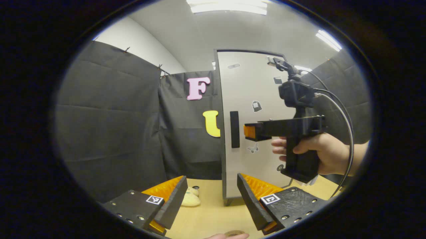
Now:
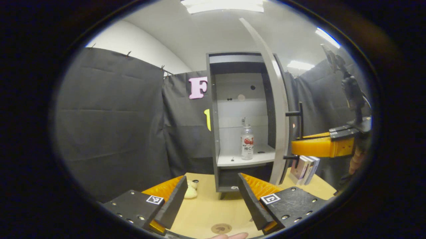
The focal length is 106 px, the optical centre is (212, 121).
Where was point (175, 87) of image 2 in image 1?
[172, 87]
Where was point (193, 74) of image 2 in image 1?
[192, 74]
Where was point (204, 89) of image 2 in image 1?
[203, 90]
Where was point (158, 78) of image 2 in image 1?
[155, 77]
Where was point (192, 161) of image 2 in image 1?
[190, 166]
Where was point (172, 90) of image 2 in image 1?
[169, 91]
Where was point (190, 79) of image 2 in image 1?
[188, 80]
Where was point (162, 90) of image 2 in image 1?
[158, 89]
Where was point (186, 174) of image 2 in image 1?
[185, 177]
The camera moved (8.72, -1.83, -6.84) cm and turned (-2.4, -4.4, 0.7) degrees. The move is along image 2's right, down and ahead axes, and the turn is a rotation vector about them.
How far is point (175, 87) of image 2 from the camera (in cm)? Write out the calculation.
In image 1: (172, 87)
Lens distortion: too large to triangulate
Depth by eye ≈ 136.6 cm
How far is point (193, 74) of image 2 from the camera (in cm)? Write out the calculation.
In image 1: (192, 74)
Lens distortion: too large to triangulate
Depth by eye ≈ 143.6 cm
